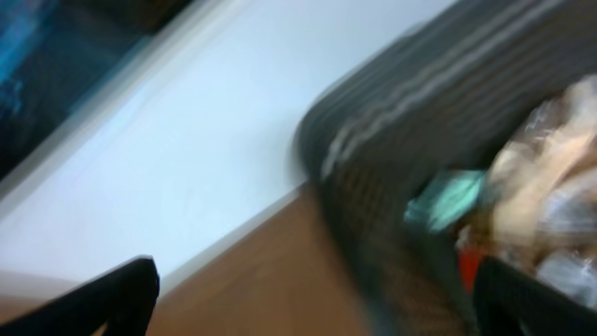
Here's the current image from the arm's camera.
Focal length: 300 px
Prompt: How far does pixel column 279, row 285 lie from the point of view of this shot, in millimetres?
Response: 574 millimetres.

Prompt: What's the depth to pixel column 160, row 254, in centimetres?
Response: 68.2 centimetres.

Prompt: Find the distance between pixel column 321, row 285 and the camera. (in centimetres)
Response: 53.0 centimetres.

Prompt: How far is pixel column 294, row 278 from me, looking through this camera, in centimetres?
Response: 56.4 centimetres.

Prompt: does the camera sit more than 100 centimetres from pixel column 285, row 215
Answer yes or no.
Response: No.

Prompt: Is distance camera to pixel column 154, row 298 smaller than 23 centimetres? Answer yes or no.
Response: Yes.

